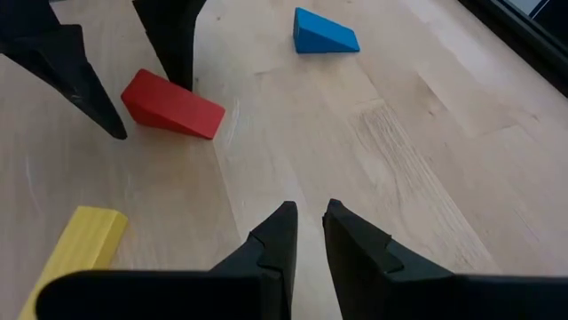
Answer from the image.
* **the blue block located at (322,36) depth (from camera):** 9.8 in
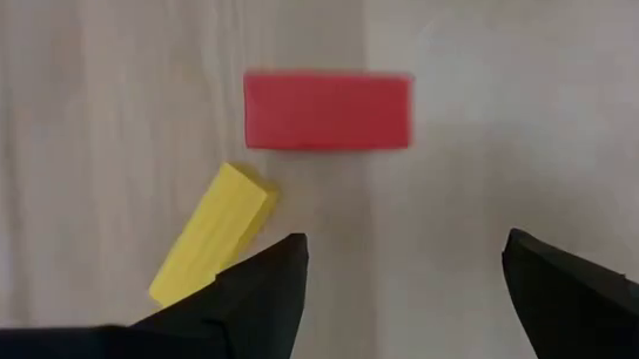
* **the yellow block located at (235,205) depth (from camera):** 6.3 in
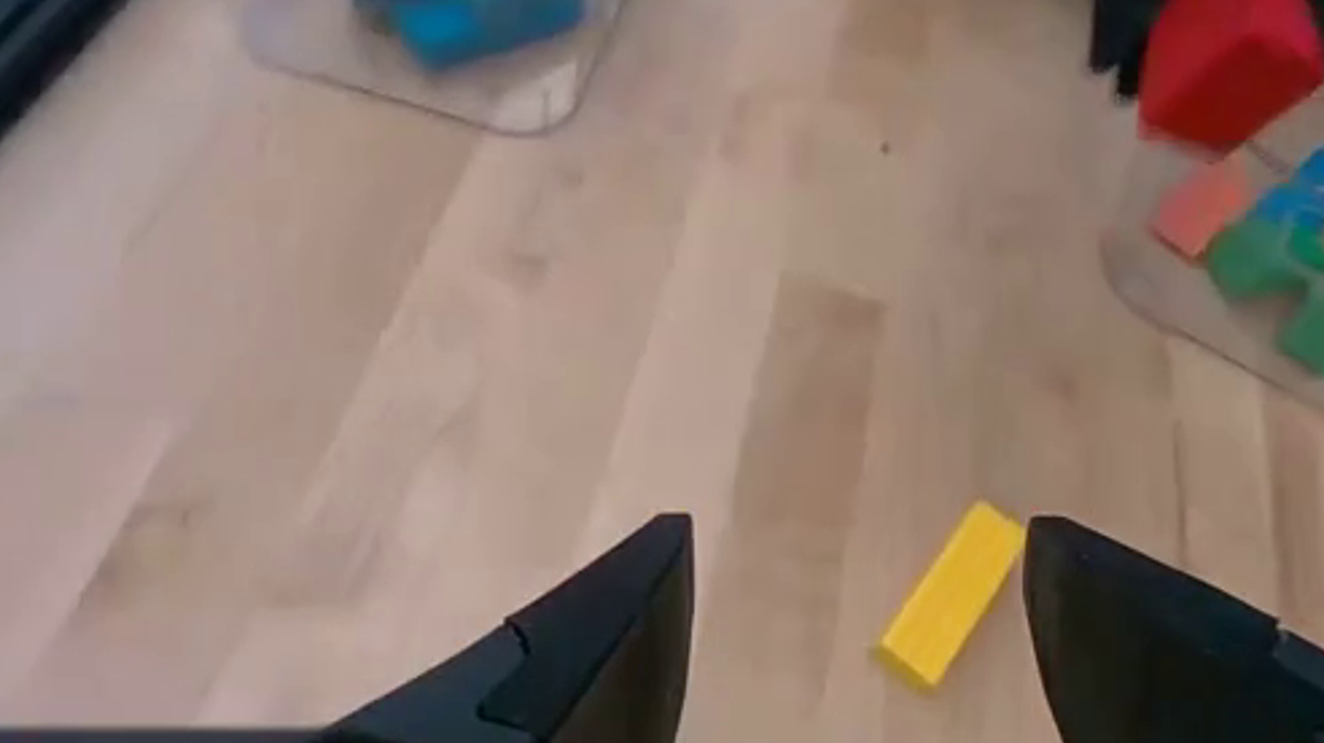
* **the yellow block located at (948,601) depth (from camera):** 12.3 in
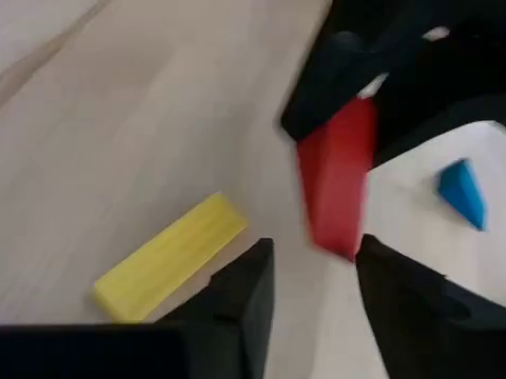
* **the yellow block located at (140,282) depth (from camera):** 5.7 in
